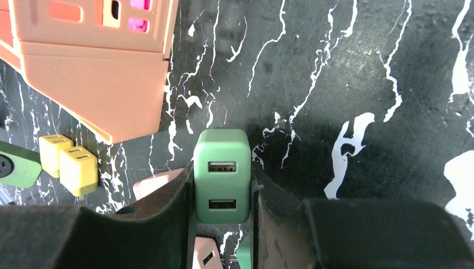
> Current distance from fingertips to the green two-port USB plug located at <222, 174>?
Approximately 1.4 inches
